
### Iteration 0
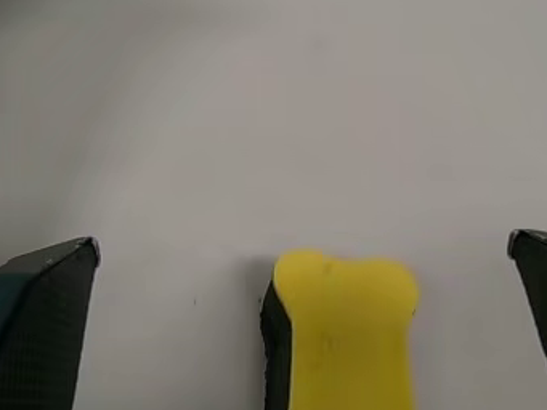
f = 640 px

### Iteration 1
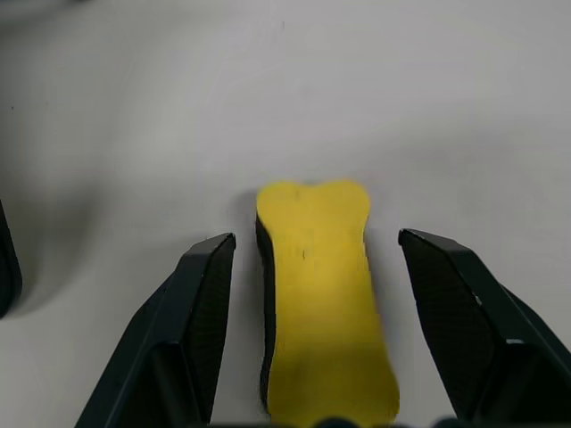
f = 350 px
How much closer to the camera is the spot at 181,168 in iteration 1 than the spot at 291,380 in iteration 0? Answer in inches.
1.0 inches
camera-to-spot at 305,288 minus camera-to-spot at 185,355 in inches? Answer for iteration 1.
Approx. 1.3 inches

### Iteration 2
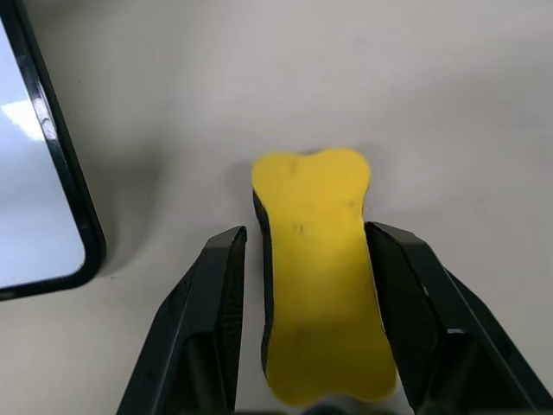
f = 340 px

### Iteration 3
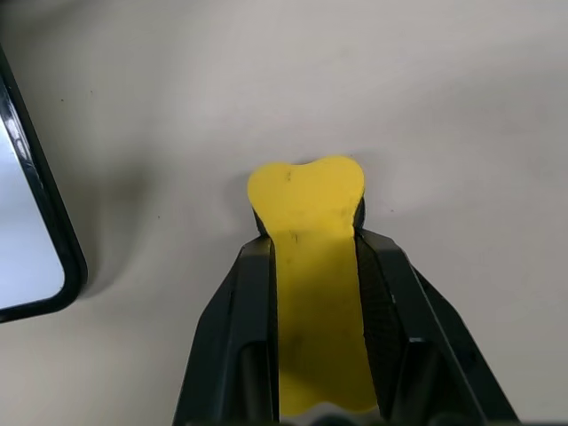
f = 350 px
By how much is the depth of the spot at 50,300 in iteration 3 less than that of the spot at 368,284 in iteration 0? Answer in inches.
3.1 inches

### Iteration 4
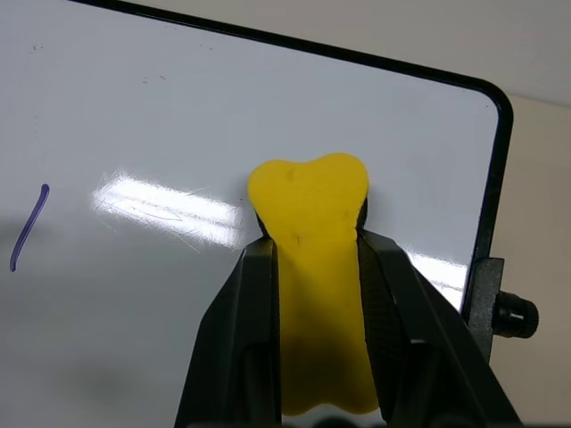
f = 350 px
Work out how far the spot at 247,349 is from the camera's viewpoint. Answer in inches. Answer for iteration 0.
Approx. 7.0 inches

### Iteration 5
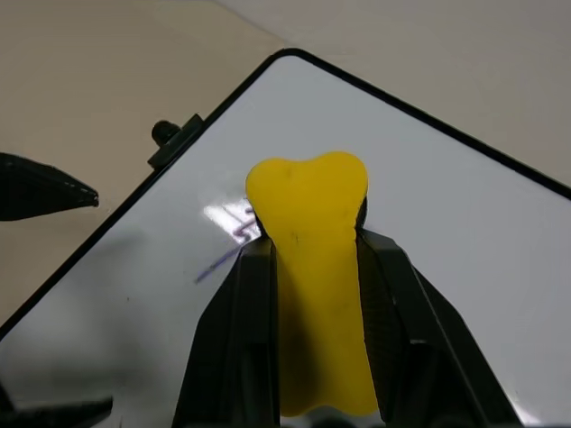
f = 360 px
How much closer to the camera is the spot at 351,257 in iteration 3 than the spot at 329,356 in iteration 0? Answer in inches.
2.7 inches
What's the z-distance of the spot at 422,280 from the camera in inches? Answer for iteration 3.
Approx. 2.9 inches
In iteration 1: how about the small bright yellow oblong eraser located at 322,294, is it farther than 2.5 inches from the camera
Yes
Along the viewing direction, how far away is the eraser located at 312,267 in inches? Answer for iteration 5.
Approx. 3.8 inches
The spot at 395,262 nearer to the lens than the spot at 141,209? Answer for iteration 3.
Yes
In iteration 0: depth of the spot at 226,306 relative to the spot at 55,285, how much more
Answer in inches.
Approx. 4.0 inches
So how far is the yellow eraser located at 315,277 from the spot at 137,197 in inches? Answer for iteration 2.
Approx. 2.4 inches
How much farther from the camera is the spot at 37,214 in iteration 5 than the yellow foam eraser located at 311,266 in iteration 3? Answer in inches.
1.7 inches
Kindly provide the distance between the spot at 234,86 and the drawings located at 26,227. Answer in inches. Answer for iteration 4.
Approx. 3.5 inches
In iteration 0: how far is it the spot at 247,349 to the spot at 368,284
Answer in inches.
Approx. 1.5 inches
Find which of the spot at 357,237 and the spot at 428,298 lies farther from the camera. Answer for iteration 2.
The spot at 357,237
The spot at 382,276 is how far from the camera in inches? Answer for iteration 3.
Approx. 2.8 inches
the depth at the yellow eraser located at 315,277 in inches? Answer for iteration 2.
Approx. 3.5 inches
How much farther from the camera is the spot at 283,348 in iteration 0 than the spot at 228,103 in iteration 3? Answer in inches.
1.9 inches
